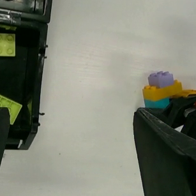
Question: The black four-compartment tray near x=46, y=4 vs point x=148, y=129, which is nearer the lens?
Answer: Point x=148, y=129.

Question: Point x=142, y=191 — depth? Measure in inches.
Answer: 19.5 in.

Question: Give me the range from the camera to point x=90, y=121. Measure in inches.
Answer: 16.9 in.

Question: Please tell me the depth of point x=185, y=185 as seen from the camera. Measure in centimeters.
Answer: 7.9 cm.

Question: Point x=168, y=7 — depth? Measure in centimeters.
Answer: 46.2 cm.

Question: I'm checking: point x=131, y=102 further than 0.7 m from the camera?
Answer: No.

